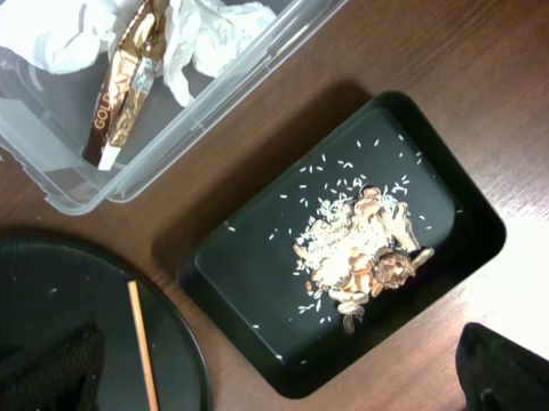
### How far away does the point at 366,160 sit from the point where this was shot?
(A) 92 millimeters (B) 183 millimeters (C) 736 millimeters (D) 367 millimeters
(D)

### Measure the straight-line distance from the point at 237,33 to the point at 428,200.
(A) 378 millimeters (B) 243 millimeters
(B)

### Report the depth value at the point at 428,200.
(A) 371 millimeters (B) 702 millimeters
(A)

